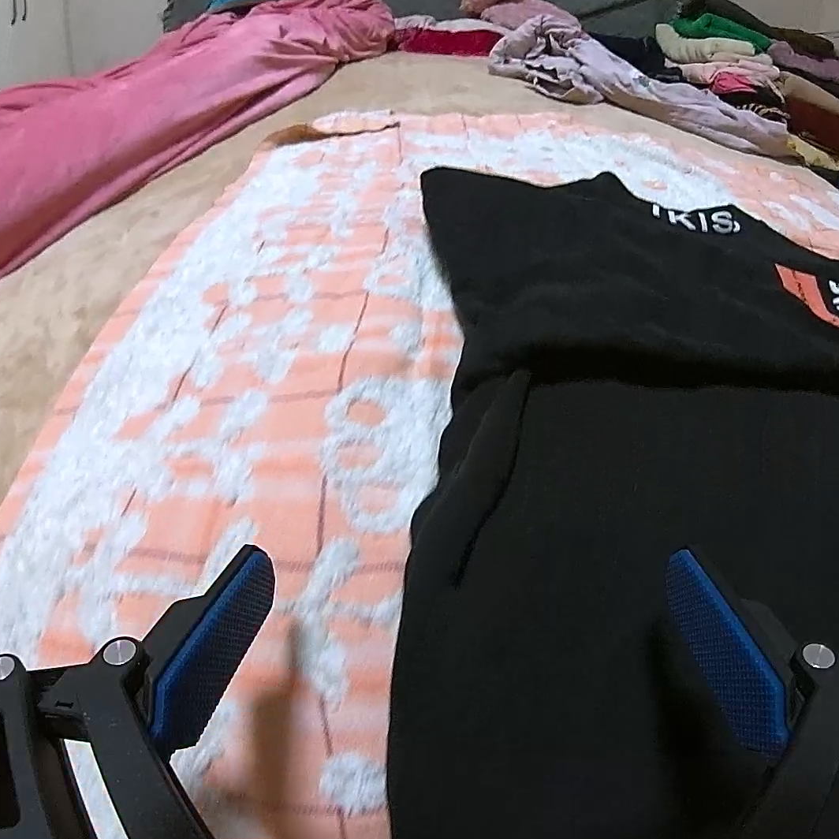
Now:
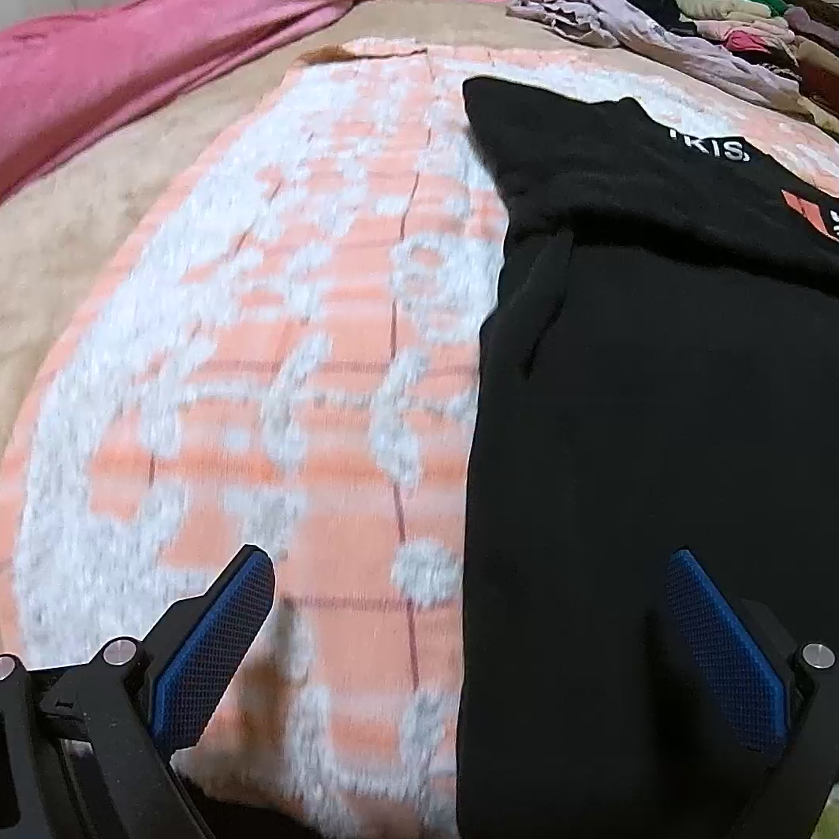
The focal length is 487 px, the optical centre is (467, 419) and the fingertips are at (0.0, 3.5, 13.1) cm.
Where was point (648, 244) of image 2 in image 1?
[619, 373]
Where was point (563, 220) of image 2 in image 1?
[518, 360]
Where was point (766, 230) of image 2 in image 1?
[757, 328]
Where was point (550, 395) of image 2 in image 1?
[485, 596]
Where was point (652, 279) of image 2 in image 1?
[620, 423]
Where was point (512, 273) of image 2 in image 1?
[455, 438]
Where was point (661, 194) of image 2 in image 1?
[636, 304]
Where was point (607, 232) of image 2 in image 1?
[571, 364]
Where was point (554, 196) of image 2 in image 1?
[510, 327]
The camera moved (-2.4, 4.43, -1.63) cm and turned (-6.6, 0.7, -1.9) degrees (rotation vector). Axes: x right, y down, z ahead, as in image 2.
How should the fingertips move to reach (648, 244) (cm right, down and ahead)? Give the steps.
Same point in image 1: (619, 373)
Lens distortion: too large to triangulate
Depth by eye ≈ 21.2 cm
Right of the camera ≈ 8.7 cm
Down from the camera ≈ -8.4 cm
Offset = (right, down, depth) - fingertips = (8.7, -8.4, 21.2) - (0.0, 3.5, 13.1) = (8.7, -11.9, 8.1) cm
Between the fingers? no
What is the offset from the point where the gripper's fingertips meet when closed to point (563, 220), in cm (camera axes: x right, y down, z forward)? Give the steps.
Same point in image 1: (518, 360)
Lens distortion: too large to triangulate
Depth by eye ≈ 20.1 cm
Right of the camera ≈ 4.3 cm
Down from the camera ≈ -8.9 cm
Offset = (right, down, depth) - fingertips = (4.3, -8.9, 20.1) - (0.0, 3.5, 13.1) = (4.3, -12.4, 7.0) cm
Between the fingers? no
